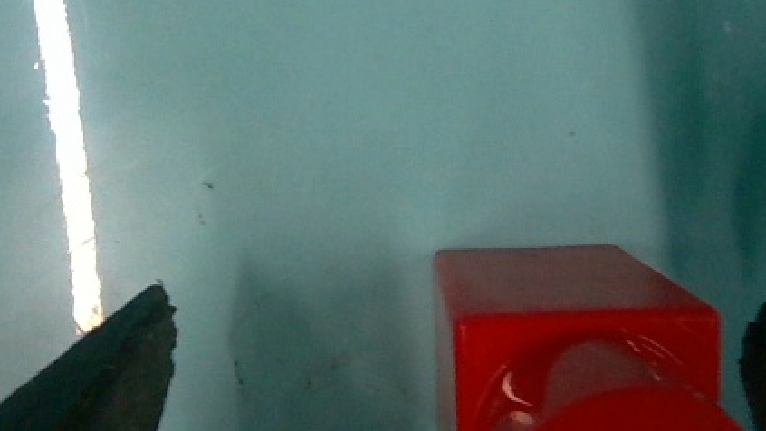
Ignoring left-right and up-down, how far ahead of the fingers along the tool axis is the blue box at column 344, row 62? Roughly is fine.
3 cm
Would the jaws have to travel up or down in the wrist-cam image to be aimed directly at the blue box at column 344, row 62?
Up
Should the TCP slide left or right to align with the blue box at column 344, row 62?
Left
